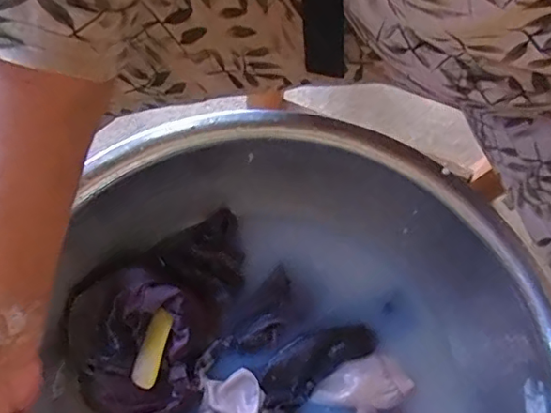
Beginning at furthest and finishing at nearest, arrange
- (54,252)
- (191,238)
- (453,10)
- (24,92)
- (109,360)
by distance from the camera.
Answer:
(191,238) > (109,360) > (54,252) > (24,92) > (453,10)

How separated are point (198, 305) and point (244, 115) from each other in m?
0.245

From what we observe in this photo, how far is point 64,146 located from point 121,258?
0.425m

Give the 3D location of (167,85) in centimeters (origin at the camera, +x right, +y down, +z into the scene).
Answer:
(-8.3, -9.3, 42.6)

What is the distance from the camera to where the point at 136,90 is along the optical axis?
1.365ft

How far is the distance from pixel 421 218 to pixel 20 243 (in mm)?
486

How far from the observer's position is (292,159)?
2.411 feet

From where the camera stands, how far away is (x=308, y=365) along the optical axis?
697 millimetres

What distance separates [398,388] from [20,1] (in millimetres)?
599

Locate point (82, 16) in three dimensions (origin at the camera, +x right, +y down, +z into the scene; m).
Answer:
(-0.104, -0.102, 0.296)

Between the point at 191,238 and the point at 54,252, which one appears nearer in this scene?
the point at 54,252

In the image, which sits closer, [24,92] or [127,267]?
[24,92]

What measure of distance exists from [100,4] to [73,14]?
0.057 feet

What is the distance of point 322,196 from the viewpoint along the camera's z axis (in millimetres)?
743

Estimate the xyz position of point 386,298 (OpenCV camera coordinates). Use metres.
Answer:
(0.146, 0.122, 0.725)

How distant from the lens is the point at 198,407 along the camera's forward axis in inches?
26.80

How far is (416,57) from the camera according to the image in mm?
364

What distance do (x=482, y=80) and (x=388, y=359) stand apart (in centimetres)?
45.2

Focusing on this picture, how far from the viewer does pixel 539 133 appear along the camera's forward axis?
41.6cm

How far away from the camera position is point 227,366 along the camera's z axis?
696 millimetres

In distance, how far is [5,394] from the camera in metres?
0.286

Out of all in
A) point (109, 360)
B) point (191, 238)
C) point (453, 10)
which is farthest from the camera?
point (191, 238)
